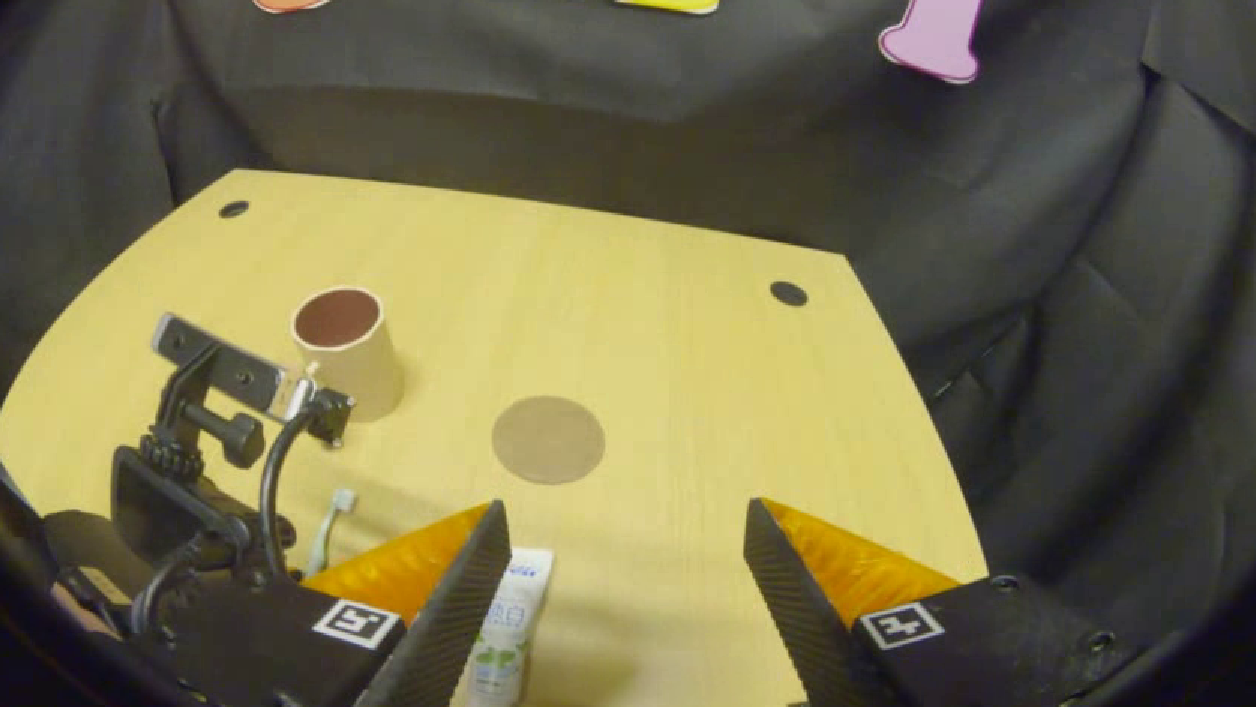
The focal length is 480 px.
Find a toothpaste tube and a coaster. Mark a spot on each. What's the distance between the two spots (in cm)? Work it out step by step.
Toothpaste tube: pixel (507, 638), depth ≈ 22.9 cm
Coaster: pixel (548, 439), depth ≈ 38.1 cm
Difference across the image ≈ 11.6 cm
Depth difference = 38.1 − 22.9 = 15.2 cm
Straight-line distance = √(difference across the image² + depth difference²) = √(11.6² + 15.2²) = 19.1 cm
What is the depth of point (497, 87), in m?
0.608
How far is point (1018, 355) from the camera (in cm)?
66.4
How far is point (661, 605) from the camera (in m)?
0.269
